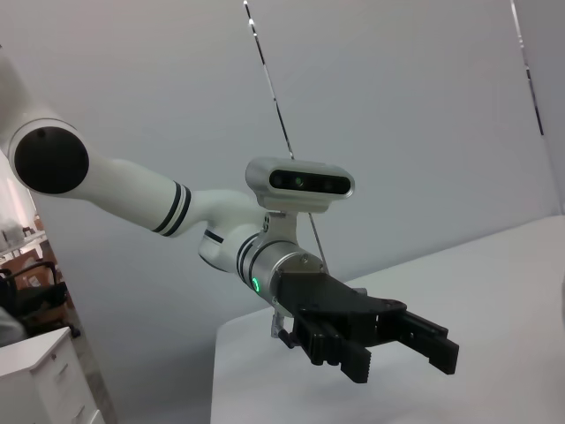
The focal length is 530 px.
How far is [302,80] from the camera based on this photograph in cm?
84.2

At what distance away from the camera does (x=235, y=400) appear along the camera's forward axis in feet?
1.943

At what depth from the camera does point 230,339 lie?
2.564ft

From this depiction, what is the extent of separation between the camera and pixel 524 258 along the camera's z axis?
0.757m

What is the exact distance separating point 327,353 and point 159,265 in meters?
0.551

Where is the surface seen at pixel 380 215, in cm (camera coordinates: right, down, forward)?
(15.3, 0.3, 89.3)

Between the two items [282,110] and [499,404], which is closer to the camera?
[499,404]

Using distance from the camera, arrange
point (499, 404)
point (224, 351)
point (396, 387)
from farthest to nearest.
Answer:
point (224, 351) > point (396, 387) > point (499, 404)

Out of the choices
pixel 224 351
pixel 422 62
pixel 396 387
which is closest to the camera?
pixel 396 387

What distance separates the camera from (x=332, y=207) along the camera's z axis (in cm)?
88.3

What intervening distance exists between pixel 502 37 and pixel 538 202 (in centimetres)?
27.9

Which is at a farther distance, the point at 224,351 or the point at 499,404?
the point at 224,351

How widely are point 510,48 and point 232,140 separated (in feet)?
1.535

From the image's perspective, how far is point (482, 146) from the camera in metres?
0.888

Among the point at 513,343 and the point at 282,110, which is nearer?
the point at 513,343

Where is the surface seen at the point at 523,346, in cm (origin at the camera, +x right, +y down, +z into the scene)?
(22.9, 13.0, 52.7)

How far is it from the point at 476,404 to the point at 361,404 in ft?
0.345

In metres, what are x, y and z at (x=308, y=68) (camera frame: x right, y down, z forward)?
(0.032, -0.227, 0.840)

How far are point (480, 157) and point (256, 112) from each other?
1.240ft

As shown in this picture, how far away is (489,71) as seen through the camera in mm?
867

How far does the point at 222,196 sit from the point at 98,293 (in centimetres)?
40.1

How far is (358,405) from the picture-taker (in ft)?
1.666

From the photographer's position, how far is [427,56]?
854 millimetres
